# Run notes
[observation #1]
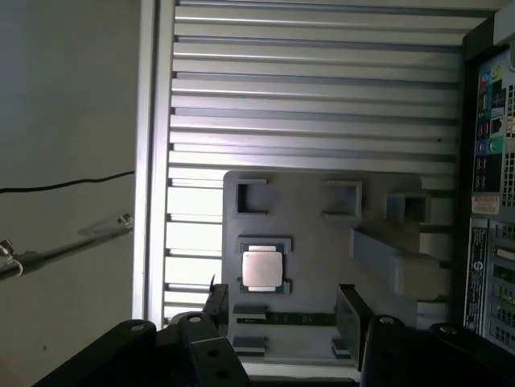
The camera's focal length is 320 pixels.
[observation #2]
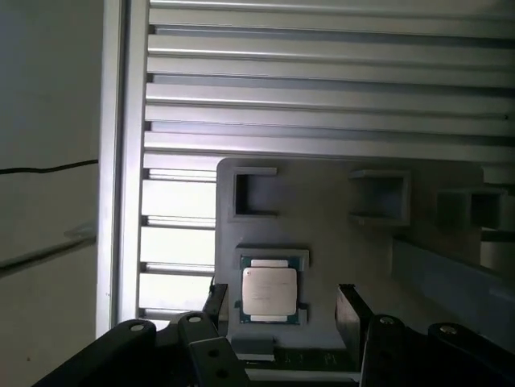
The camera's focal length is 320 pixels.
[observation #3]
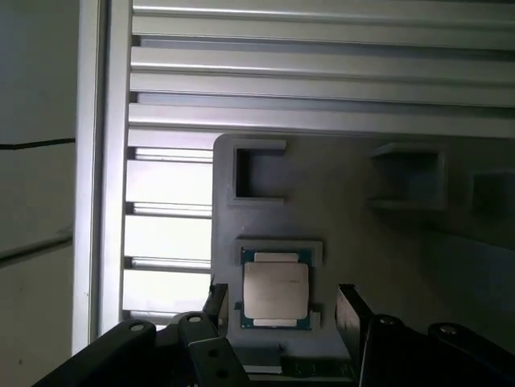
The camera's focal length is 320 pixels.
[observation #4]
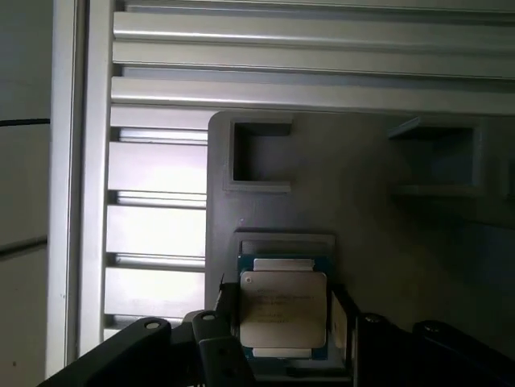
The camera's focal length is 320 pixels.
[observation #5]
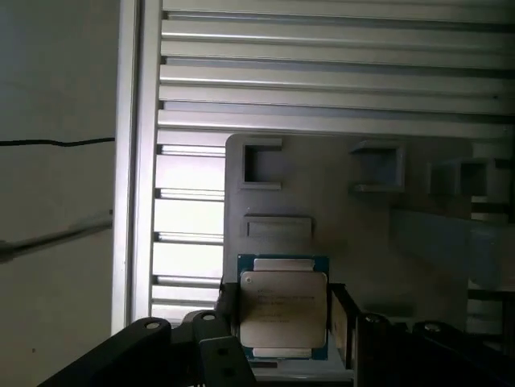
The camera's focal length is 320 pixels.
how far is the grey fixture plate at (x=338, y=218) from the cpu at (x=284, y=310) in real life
0.142 m
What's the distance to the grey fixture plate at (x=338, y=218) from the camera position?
0.279 m
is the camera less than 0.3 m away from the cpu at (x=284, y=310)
yes
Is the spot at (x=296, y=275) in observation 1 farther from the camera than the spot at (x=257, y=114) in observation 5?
yes
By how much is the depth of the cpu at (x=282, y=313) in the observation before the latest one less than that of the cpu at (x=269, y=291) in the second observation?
0.091 m
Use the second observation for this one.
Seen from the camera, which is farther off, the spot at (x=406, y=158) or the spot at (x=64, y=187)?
the spot at (x=64, y=187)
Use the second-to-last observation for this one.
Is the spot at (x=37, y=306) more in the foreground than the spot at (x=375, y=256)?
no
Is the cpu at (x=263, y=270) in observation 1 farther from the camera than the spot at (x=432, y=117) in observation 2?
yes
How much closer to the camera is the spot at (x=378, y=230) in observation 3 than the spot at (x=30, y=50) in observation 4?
0.799 m
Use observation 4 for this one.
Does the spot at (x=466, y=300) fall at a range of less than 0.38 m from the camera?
yes
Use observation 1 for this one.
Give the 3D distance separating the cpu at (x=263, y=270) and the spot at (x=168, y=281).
0.112 m
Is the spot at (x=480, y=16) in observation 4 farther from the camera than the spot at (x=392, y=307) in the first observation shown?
no
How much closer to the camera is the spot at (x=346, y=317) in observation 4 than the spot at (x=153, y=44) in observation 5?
0.163 m
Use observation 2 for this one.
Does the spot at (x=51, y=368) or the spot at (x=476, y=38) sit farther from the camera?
the spot at (x=51, y=368)
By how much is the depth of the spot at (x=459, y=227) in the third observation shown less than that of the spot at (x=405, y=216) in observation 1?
0.122 m
